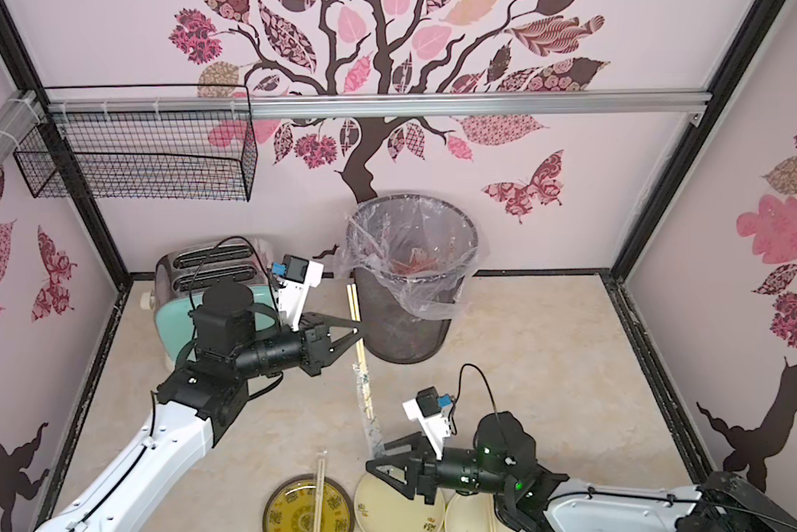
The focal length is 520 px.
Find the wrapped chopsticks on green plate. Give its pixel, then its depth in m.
(320, 488), 0.884 m
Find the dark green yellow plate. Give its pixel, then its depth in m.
(289, 510), 0.883 m
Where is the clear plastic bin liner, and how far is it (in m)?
(423, 248), 1.070 m
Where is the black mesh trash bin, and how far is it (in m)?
(411, 256), 1.094 m
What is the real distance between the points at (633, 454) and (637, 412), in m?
0.093
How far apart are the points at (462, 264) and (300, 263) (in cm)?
33.7
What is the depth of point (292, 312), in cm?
65.8
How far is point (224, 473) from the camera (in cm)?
92.8
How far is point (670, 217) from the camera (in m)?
1.113
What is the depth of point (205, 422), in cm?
54.5
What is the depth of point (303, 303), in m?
0.653
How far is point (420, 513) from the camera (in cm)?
87.2
